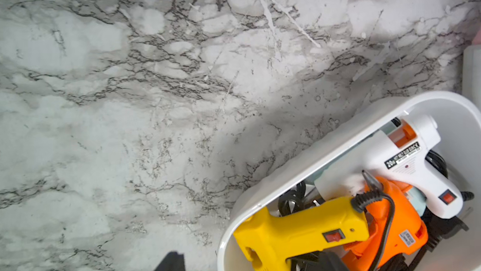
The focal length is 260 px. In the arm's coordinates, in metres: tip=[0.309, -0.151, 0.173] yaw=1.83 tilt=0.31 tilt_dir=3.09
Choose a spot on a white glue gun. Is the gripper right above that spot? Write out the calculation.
White glue gun: at (390, 155)
Where the gripper would land: (231, 141)
Offset right in the image ≈ 0.121 m
Offset up in the image ≈ 0.003 m
Image right, in the arm's axes = (cos(yaw), sin(yaw)) = (cos(1.83), sin(1.83)) = (-0.256, 0.967)
Image up, in the arm's axes = (-sin(yaw), cos(yaw)) = (-0.967, -0.256)
Move = offset right × image right + offset up × image up = 0.121 × (-0.256, 0.967) + 0.003 × (-0.967, -0.256) = (-0.034, 0.116) m
Target = tip + move = (0.309, -0.151) + (-0.034, 0.116) = (0.275, -0.035) m
Length of the move = √((-0.034)² + 0.116²) = 0.121 m
Lined up (within 0.02 m)? 0.121 ≥ 0.02, so no
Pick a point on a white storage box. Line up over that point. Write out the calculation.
White storage box: at (464, 253)
Where the gripper would land: (231, 141)
Offset right in the image ≈ 0.206 m
Offset up in the image ≈ -0.089 m
Image right, in the arm's axes = (cos(yaw), sin(yaw)) = (cos(1.83), sin(1.83)) = (-0.256, 0.967)
Image up, in the arm's axes = (-sin(yaw), cos(yaw)) = (-0.967, -0.256)
Move = offset right × image right + offset up × image up = 0.206 × (-0.256, 0.967) + (-0.089) × (-0.967, -0.256) = (0.033, 0.222) m
Target = tip + move = (0.309, -0.151) + (0.033, 0.222) = (0.342, 0.071) m
Length of the move = √(0.033² + 0.222²) = 0.224 m
Lined up before moving (within 0.02 m)? 0.224 ≥ 0.02, so no
